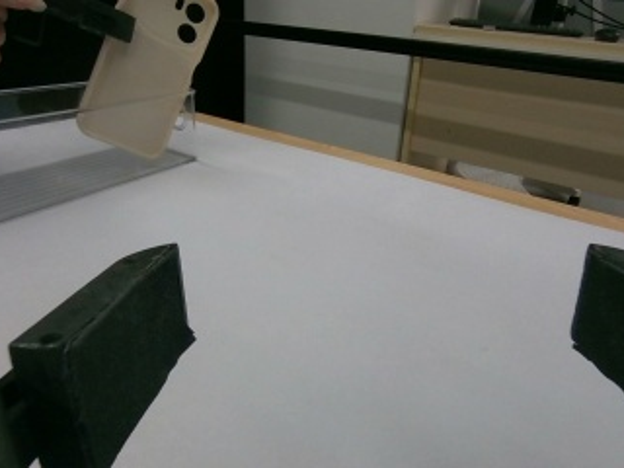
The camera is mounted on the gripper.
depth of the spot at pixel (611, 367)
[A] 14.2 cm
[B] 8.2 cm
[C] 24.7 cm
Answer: [B]
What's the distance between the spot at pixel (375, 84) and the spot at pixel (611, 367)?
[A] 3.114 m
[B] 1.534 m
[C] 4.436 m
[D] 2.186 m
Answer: [B]
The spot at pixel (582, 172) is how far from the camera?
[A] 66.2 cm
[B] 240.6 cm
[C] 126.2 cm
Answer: [C]
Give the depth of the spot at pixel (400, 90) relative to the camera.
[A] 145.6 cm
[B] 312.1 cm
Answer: [A]
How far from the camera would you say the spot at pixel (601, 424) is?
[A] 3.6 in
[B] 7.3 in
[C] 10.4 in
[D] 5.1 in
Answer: [B]
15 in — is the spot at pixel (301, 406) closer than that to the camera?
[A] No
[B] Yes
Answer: [B]
